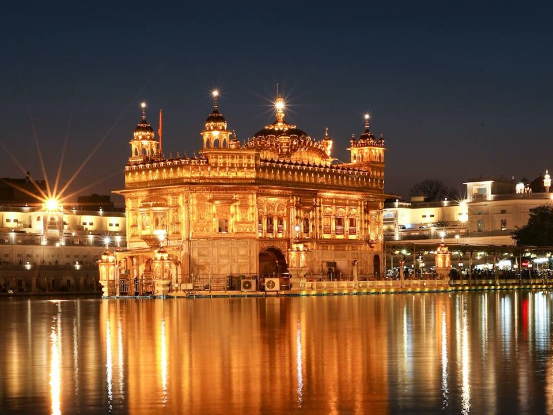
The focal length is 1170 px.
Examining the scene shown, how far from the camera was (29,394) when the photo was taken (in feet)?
48.0

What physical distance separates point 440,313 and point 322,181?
35.5 m

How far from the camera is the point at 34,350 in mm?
20757

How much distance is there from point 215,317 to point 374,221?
141ft

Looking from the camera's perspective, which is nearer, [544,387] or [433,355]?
[544,387]

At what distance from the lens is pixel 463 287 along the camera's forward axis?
238 ft

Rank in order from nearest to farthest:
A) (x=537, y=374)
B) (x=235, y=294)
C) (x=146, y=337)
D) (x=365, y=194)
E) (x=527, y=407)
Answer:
(x=527, y=407) < (x=537, y=374) < (x=146, y=337) < (x=235, y=294) < (x=365, y=194)

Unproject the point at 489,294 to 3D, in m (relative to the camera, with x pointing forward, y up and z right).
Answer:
(60.45, -4.50, 11.01)

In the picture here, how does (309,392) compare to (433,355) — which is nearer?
(309,392)

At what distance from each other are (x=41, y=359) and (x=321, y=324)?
34.9 ft

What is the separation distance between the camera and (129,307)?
1715 inches

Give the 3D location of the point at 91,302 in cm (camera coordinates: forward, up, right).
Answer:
(5246, -429, -834)

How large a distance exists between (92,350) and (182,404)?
24.7 feet

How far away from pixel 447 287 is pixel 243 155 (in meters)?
15.4

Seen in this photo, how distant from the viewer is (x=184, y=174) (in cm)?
6358

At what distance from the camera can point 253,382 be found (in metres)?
15.7

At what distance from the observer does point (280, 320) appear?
30709 millimetres

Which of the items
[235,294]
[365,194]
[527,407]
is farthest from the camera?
[365,194]

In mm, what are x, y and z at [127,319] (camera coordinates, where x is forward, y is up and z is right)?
(32963, -3153, -4228)

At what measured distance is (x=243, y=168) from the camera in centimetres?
6448

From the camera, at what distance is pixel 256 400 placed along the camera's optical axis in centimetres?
1401

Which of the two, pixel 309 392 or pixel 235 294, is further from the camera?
pixel 235 294

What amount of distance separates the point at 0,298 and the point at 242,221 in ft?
58.0
